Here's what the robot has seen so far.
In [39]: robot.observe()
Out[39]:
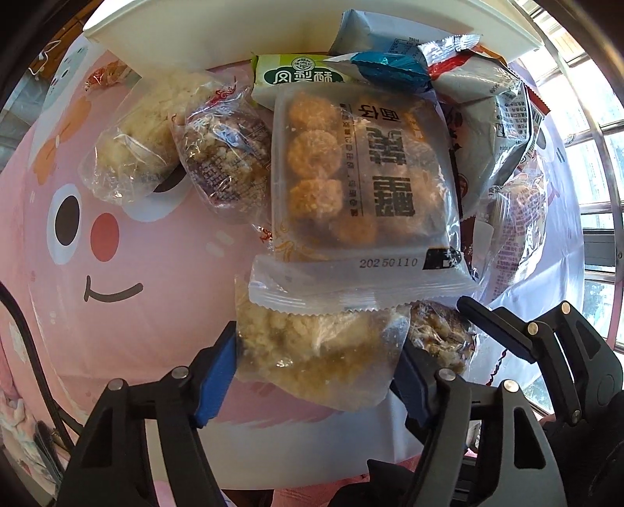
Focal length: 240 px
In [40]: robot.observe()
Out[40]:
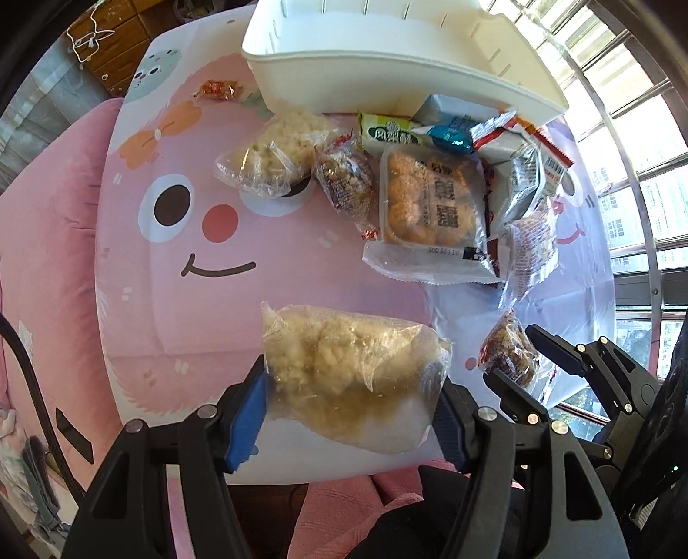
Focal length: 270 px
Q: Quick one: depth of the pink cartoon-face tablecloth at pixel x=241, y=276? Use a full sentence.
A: The depth at the pink cartoon-face tablecloth at pixel x=241, y=276 is 22.0 cm.
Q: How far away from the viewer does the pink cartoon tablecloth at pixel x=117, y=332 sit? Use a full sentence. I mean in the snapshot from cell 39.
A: The pink cartoon tablecloth at pixel x=117, y=332 appears at a camera distance of 11.3 cm.
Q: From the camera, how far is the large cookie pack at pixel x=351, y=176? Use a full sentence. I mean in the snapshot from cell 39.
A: The large cookie pack at pixel x=351, y=176 is at a depth of 7.3 cm.
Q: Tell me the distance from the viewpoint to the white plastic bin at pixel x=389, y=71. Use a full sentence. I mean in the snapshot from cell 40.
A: The white plastic bin at pixel x=389, y=71 sits 17.0 cm from the camera.
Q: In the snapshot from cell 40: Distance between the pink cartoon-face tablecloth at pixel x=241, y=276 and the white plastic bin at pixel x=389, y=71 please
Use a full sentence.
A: The straight-line distance between the pink cartoon-face tablecloth at pixel x=241, y=276 and the white plastic bin at pixel x=389, y=71 is 21.7 cm.
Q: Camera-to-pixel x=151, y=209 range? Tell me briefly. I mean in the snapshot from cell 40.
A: The image puts pixel x=151, y=209 at a depth of 21.7 cm.
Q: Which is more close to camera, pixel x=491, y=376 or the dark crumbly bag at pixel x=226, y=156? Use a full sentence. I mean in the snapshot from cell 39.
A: Between pixel x=491, y=376 and the dark crumbly bag at pixel x=226, y=156, the lens is nearest to the dark crumbly bag at pixel x=226, y=156.
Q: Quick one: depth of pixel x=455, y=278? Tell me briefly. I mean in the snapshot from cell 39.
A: In camera coordinates, pixel x=455, y=278 has a depth of 8.0 cm.
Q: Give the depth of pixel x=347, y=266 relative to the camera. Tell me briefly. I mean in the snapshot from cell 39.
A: The distance from the camera to pixel x=347, y=266 is 7.5 cm.
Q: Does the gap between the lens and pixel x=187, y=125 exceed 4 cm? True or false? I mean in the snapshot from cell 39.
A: True.
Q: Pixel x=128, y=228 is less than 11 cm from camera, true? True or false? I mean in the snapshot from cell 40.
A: False.
